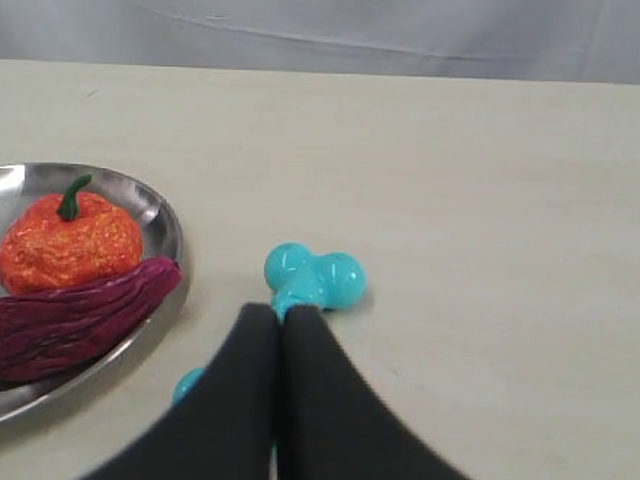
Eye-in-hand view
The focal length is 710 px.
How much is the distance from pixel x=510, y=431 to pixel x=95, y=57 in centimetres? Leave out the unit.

96.5

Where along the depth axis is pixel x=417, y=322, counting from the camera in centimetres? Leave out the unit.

40.4

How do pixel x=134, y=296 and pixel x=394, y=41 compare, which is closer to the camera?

pixel x=134, y=296

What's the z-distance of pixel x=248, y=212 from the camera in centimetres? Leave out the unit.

49.6

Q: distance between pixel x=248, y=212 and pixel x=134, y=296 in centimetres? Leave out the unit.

13.9

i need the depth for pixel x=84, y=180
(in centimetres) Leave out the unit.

39.7

